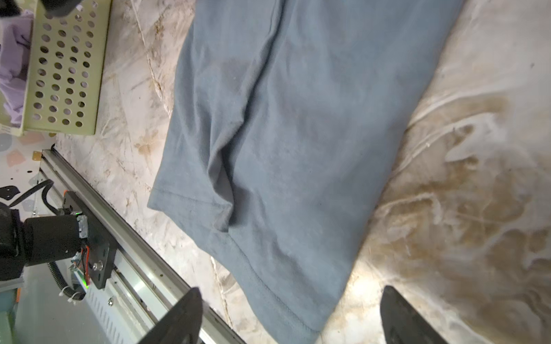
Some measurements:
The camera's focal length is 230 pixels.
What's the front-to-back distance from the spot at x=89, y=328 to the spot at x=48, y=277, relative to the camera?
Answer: With the spot at x=89, y=328 set to zero depth, the spot at x=48, y=277 sits at 125 mm.
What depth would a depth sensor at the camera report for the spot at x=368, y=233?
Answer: Relative to the camera, the spot at x=368, y=233 sits at a depth of 147 mm.
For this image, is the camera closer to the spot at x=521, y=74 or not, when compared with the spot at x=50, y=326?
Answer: yes
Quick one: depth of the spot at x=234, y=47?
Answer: The estimated depth of the spot at x=234, y=47 from the camera is 218 mm.
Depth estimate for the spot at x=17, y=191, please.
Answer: The spot at x=17, y=191 lies at roughly 565 mm from the camera.
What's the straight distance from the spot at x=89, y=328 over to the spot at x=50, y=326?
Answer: The real-world distance between the spot at x=89, y=328 and the spot at x=50, y=326 is approximately 183 mm.
